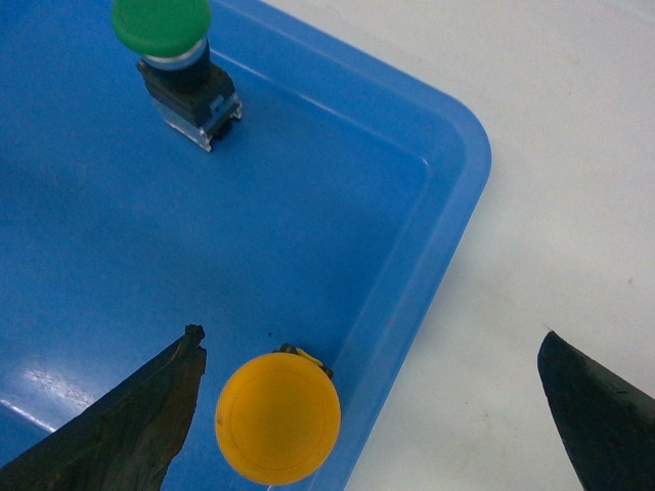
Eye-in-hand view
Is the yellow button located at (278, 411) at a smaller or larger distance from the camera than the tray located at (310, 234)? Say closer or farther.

closer

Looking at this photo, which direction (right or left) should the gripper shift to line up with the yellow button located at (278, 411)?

left

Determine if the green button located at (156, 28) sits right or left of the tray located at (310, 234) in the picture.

left

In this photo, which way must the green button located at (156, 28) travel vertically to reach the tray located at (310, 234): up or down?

down

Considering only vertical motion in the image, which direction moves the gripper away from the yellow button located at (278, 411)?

up

